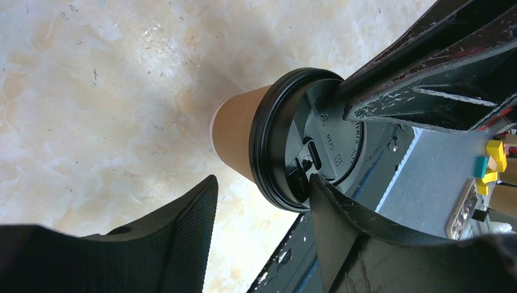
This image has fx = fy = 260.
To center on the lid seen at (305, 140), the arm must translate right.
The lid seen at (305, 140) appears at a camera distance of 0.14 m.
